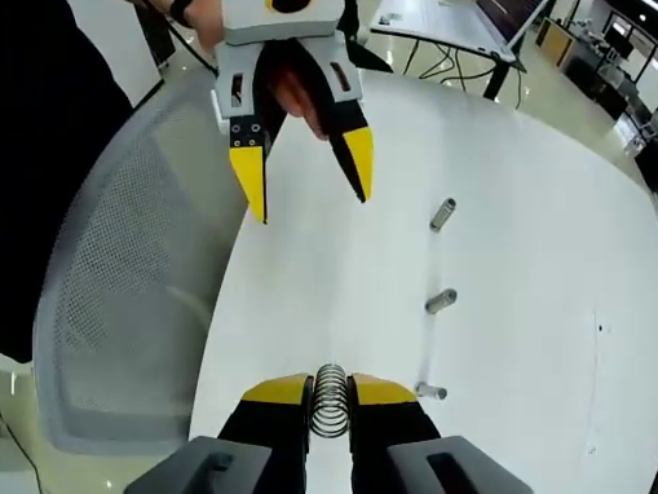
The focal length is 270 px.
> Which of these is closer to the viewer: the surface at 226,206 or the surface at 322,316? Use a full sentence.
Between the surface at 226,206 and the surface at 322,316, the lens is nearest to the surface at 322,316.
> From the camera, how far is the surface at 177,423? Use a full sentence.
The surface at 177,423 sits 23 centimetres from the camera.
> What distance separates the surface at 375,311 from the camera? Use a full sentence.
In camera coordinates, the surface at 375,311 has a depth of 29 centimetres.
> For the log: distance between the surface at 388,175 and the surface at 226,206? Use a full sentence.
Measured point to point, the surface at 388,175 and the surface at 226,206 are 23 centimetres apart.
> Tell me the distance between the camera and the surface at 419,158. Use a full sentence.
Relative to the camera, the surface at 419,158 sits at a depth of 38 centimetres.
